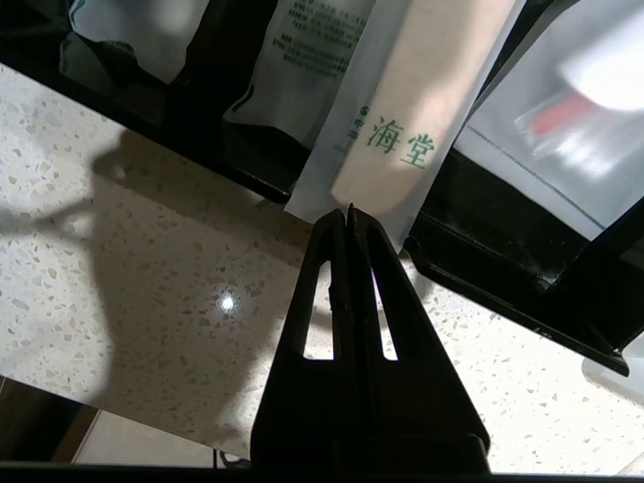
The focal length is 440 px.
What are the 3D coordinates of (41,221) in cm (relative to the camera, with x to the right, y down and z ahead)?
(-11.0, -0.8, 16.9)

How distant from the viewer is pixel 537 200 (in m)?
0.158

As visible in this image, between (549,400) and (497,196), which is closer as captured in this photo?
(497,196)

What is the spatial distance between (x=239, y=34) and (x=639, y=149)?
5.44 inches

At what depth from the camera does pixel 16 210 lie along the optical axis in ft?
0.545

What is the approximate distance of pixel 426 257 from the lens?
129 millimetres

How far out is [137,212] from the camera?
169 millimetres

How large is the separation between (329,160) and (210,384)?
0.135 m

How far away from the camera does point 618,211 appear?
159mm

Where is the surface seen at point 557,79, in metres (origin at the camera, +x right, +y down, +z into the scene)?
(0.075, -0.052, 0.141)

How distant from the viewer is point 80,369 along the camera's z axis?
0.200 metres

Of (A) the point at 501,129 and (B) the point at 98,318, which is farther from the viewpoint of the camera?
(B) the point at 98,318

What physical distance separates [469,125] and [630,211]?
6.9 centimetres

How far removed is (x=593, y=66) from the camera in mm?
140

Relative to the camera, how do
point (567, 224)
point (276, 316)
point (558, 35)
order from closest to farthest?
point (558, 35), point (567, 224), point (276, 316)

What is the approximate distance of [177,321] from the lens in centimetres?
19.2

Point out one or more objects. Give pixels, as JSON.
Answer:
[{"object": "paper-wrapped stick", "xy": [401, 127]}]
